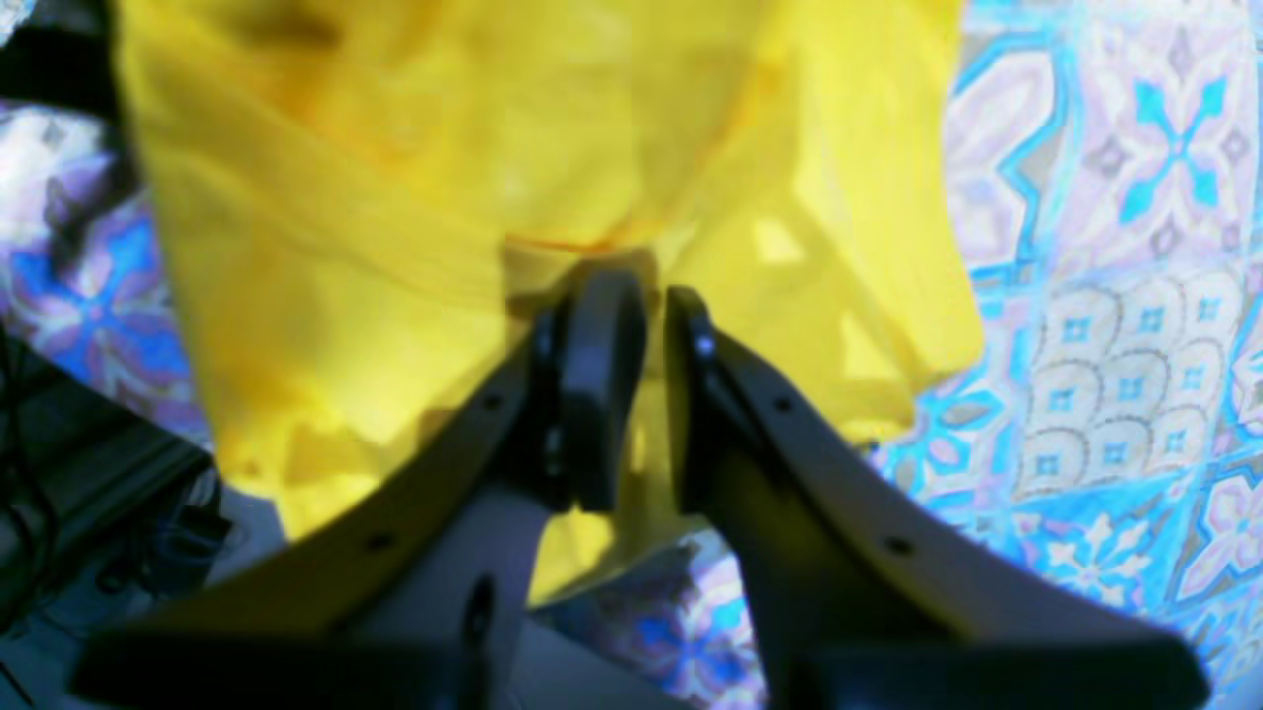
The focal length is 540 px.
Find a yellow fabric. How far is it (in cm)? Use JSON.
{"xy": [406, 151], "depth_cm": 13.8}
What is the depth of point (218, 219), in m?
0.135
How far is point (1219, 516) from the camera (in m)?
0.234
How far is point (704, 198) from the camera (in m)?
0.149
